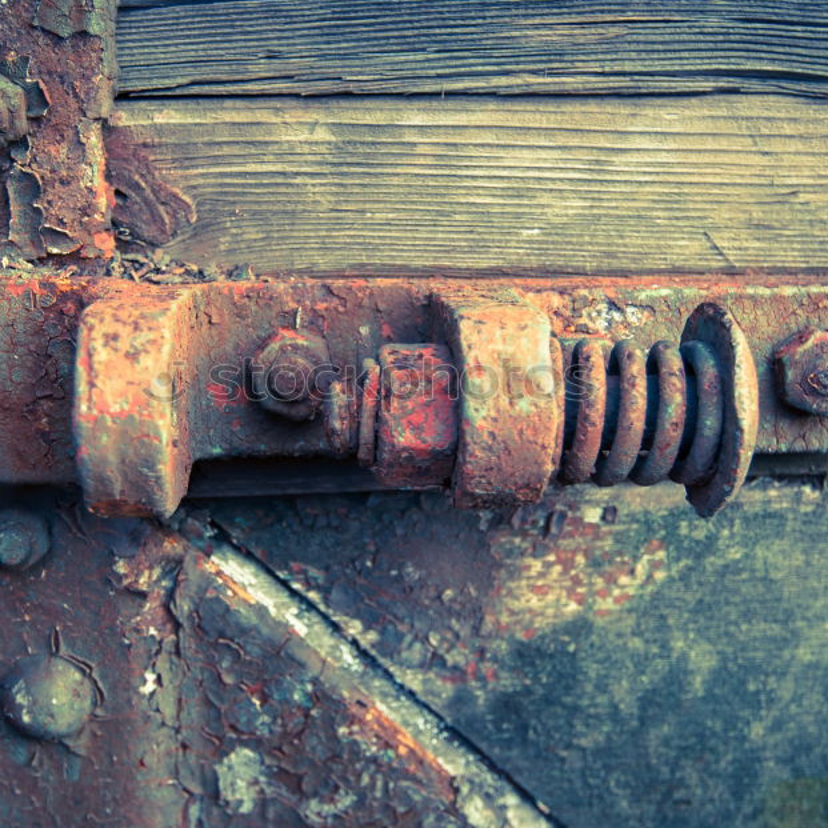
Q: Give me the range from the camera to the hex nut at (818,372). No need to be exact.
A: 301 millimetres.
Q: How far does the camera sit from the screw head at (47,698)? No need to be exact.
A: 319 millimetres.
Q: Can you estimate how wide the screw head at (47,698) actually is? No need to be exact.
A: 27 millimetres.
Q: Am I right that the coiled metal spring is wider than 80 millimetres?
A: No.
